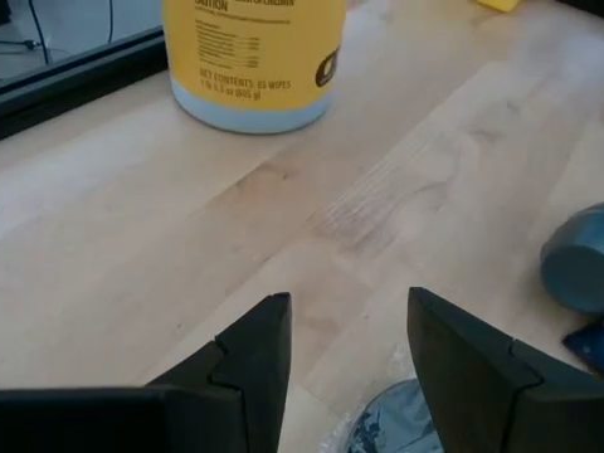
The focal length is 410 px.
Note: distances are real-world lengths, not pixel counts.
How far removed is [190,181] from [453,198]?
0.150 m

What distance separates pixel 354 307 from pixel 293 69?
0.130 meters

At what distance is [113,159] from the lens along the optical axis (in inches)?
9.03

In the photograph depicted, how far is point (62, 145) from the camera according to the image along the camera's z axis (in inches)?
9.15

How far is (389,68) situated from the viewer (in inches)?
12.77

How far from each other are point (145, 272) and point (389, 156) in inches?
6.19

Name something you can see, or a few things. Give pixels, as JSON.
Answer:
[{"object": "clear bag", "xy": [397, 422]}]

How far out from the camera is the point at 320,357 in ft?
0.553

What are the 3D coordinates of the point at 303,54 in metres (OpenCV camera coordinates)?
(0.001, -0.091, 0.218)

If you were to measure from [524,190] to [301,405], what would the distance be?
189mm

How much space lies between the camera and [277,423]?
0.276 feet

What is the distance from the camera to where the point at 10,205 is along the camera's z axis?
0.662 ft

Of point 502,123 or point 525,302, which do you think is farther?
point 502,123

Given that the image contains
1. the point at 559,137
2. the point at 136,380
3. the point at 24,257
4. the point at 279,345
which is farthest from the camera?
the point at 559,137

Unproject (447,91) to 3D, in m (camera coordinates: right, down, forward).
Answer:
(0.112, -0.104, 0.311)

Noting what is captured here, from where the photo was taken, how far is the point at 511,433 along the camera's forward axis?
0.060 metres

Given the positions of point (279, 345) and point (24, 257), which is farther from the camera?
point (24, 257)

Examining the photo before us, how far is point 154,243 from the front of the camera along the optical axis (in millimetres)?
196
